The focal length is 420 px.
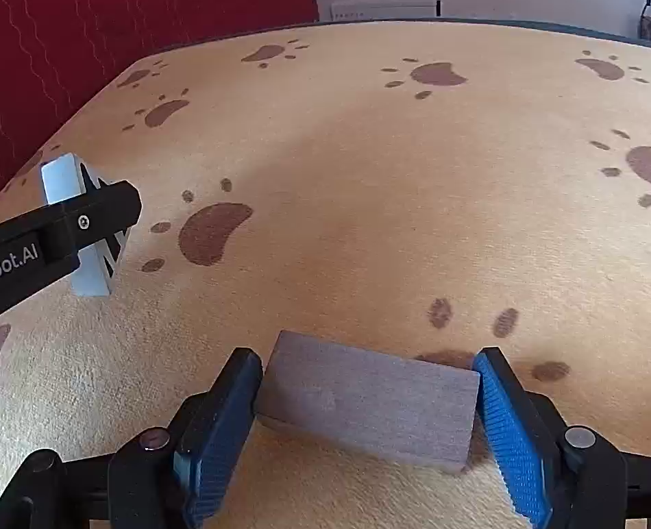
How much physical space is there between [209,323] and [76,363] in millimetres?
71

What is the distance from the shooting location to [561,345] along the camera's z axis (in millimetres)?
133

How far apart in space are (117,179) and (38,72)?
0.232 metres

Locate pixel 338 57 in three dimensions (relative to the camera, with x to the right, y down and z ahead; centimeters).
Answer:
(0.8, -17.2, 32.2)

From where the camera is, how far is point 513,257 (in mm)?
162

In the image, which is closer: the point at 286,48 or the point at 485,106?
the point at 485,106

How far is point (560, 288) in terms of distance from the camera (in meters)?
0.148

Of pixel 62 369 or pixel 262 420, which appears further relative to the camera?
pixel 62 369

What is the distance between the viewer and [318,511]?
0.115 m

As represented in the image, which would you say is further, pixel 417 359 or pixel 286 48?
pixel 286 48

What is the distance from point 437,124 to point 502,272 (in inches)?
4.45

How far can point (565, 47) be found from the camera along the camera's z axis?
29.1cm

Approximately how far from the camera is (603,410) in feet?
0.373

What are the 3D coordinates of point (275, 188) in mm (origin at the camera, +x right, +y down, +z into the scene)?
(-27, -40, 219)

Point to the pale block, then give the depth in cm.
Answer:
(59, 177), 14.7 cm

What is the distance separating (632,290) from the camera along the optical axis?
0.139 meters

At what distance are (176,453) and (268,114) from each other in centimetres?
24.6

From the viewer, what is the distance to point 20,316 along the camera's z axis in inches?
7.64

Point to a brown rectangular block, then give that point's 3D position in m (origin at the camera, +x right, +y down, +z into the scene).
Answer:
(368, 403), at (0.011, 0.036, 0.105)
